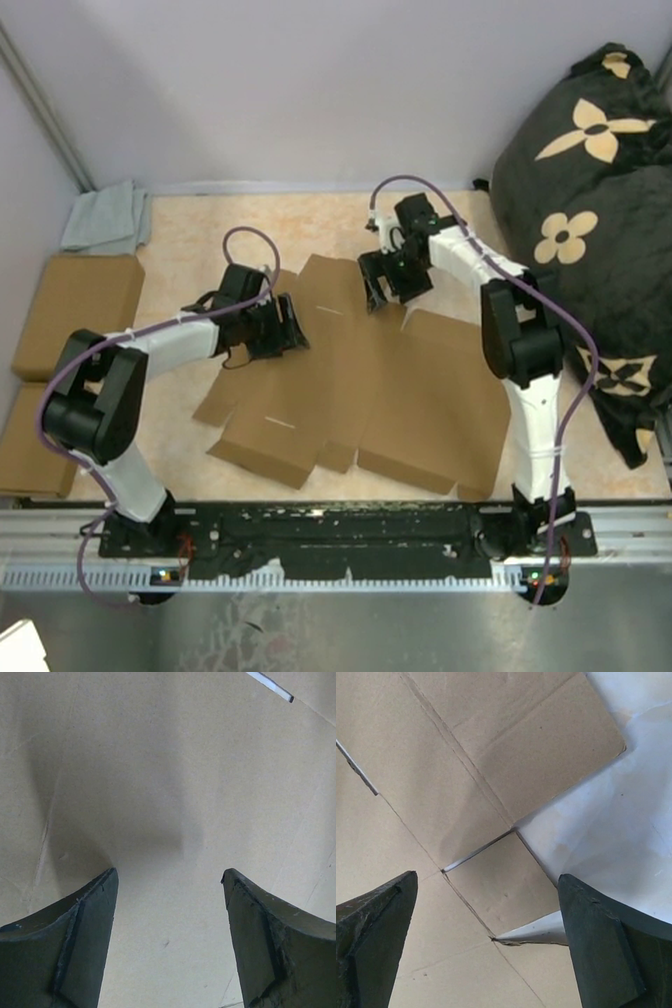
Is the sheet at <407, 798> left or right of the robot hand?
left
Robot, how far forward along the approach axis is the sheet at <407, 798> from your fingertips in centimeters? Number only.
4.3
